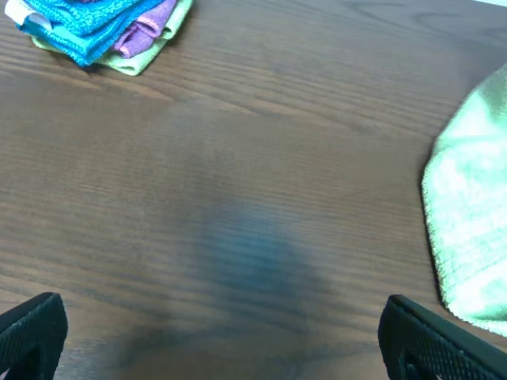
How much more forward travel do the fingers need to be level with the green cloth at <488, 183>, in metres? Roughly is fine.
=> 0.18
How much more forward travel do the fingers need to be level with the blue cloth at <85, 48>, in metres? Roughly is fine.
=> 0.21
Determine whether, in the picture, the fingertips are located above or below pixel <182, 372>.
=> above
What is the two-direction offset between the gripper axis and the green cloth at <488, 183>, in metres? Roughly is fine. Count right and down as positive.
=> [0.22, 0.04]
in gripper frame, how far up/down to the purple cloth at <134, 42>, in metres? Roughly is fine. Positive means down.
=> -0.06
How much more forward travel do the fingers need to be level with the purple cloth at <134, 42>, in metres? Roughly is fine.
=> 0.25
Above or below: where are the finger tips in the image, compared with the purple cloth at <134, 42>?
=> below
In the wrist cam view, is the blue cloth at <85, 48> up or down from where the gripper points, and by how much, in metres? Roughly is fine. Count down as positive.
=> -0.06
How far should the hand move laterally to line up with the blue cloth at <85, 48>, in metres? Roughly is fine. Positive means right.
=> -0.10
